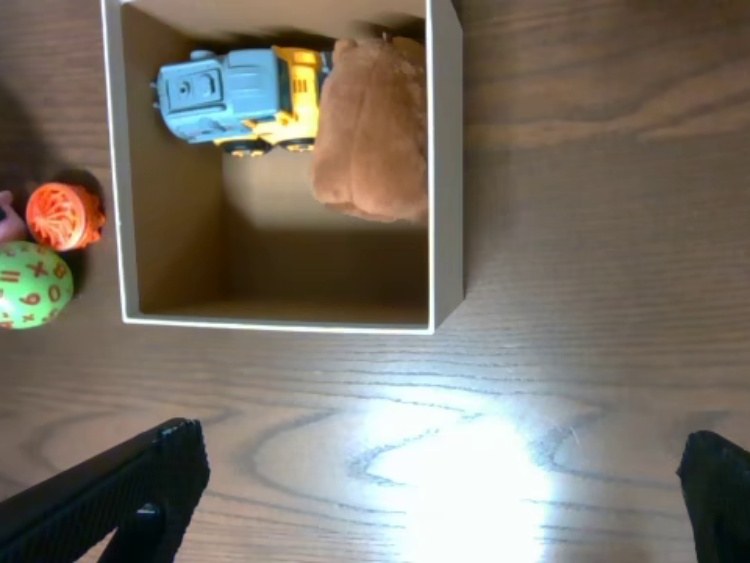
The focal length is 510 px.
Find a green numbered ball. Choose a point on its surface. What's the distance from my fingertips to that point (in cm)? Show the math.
Where the fingertips would meet: at (438, 465), depth ≈ 9.5 cm
Green numbered ball: at (17, 286), depth ≈ 36.5 cm
Ahead = object depth - fingertip depth = 36.5 - 9.5 = 27.0 cm
Right of the fingertips ≈ -30.6 cm
Down from the fingertips ≈ -2.9 cm
Total distance = √(ahead² + right² + down²) = √(27.0² + (-30.6)² + (-2.9)²) = 40.9 cm
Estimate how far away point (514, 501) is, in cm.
36.6
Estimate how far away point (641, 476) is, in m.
0.347
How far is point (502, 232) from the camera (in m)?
0.348
